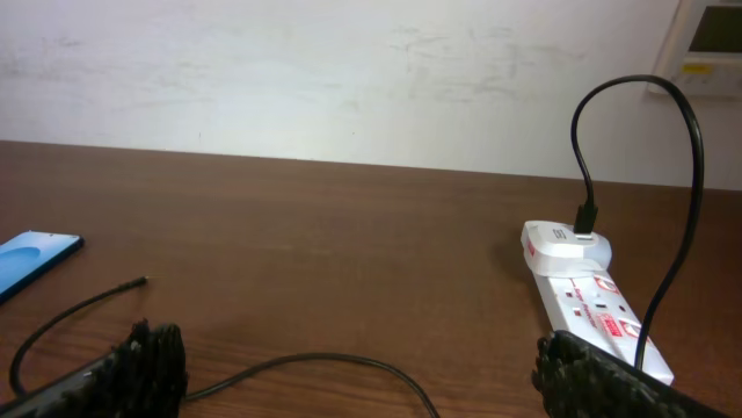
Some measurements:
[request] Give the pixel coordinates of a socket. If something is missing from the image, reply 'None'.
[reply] (586, 290)
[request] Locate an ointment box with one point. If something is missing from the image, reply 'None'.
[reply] None
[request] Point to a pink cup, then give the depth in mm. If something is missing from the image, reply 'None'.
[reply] None
